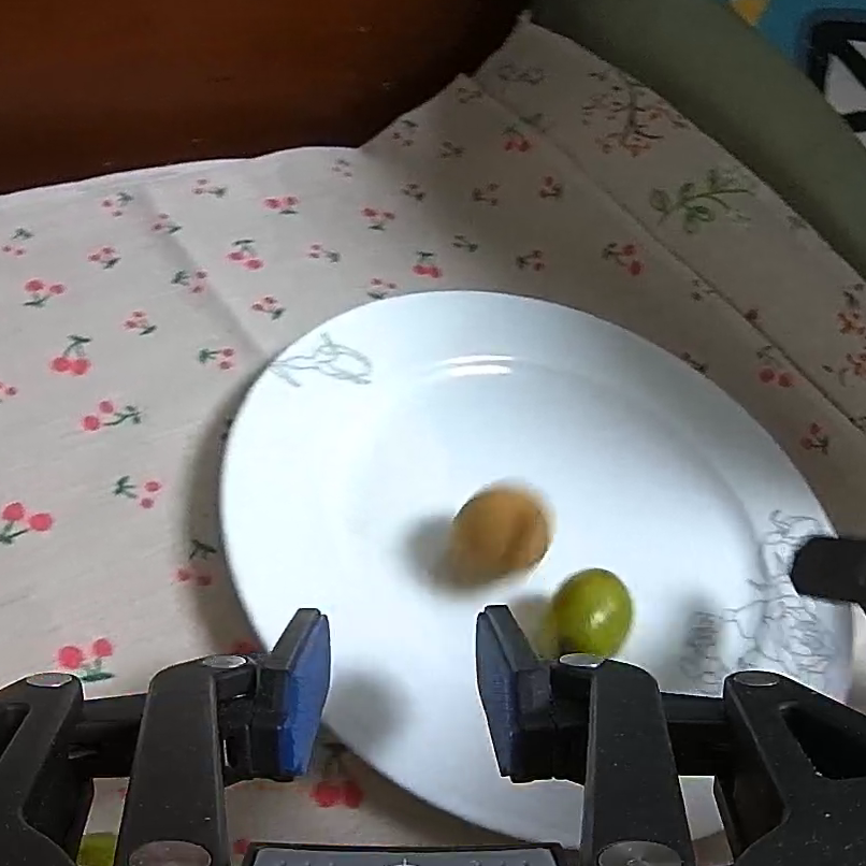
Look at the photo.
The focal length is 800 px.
Prompt: Planning a pinch grasp on the brown rough-skinned fruit at pixel (503, 528): how wide is it? I need it in centimeters. Round it. Tell me briefly.
Response: About 3 centimetres, judging by the image.

Prompt: When you look at this picture and think about how far things are from the camera, which would you say is nearer, the white plate at pixel (402, 406) or the brown rough-skinned fruit at pixel (503, 528)? Tell me briefly.
Response: It's the brown rough-skinned fruit.

Prompt: Taking depth into account, what's the distance between the white plate at pixel (402, 406) and the brown rough-skinned fruit at pixel (503, 528)? I need it in centimeters. Round it. Tell me briefly.
Response: Estimated: 7 centimetres.

